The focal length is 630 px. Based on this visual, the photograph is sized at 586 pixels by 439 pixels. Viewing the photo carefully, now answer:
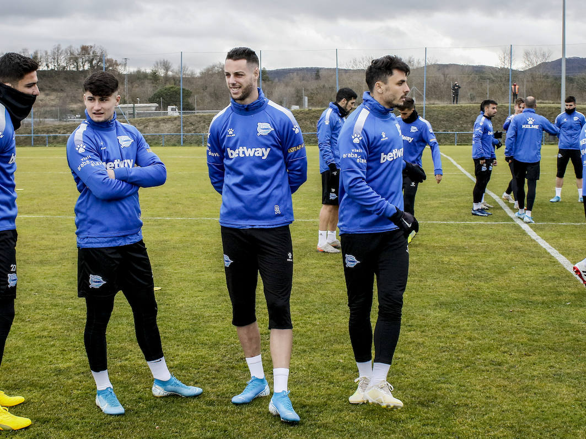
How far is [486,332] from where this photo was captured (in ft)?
17.8

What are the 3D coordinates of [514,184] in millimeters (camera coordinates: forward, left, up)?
(11934, -4105, 646)

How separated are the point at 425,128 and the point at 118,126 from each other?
6.13 meters

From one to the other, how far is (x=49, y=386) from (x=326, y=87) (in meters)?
40.0

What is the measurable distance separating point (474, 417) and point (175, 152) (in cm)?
3034

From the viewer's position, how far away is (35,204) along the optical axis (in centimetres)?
1352

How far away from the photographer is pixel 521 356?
4870 mm

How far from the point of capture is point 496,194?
15.2 meters

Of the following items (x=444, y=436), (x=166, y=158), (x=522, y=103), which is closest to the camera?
(x=444, y=436)

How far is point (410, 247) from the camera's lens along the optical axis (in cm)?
913

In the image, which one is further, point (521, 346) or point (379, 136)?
point (521, 346)

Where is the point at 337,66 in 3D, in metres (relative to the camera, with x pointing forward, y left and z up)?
(42.36, -2.93, 10.20)

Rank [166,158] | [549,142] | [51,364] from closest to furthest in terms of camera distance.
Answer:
[51,364], [166,158], [549,142]

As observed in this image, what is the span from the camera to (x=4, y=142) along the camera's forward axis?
3.71 m

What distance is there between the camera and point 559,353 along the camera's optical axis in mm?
4919

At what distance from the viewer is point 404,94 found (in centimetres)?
404

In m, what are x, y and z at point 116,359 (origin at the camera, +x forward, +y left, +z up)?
(4.81, 1.35, -1.07)

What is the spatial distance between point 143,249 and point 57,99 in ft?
145

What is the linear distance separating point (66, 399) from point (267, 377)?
1380 mm

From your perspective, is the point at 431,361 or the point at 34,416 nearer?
the point at 34,416

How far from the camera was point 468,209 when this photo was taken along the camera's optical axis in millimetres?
12940

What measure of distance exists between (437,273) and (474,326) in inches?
80.0

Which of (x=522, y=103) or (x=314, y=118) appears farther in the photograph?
(x=314, y=118)
